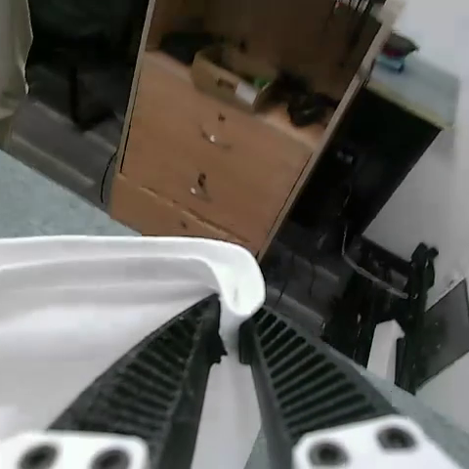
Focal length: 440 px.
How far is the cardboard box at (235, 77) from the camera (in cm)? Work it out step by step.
Physical size ≈ 18.1 cm
Edge pixels: (194, 58), (269, 93)
Size in pixels = √((269 - 194)² + (93 - 58)²) = 83 px
Distance = focal length · physical size / size in pixels = 440 · 18.1 / 83 = 96.0 cm
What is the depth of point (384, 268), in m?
1.54
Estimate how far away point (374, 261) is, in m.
1.57
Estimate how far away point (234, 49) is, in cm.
110.7
